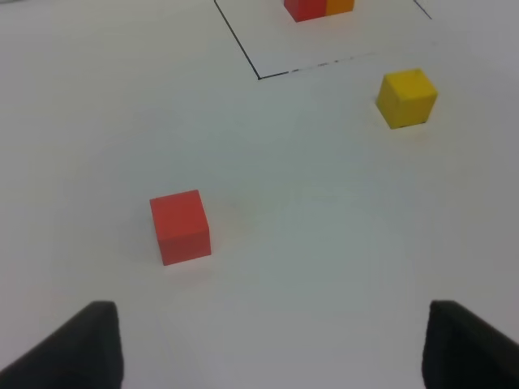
The axial distance from the jaws to the yellow cube is 37 centimetres.
From the fingertips, the distance to the red block at <179, 215> comes to 27 centimetres.
The lateral move that lines the hand up with the yellow cube is 14 centimetres to the right.
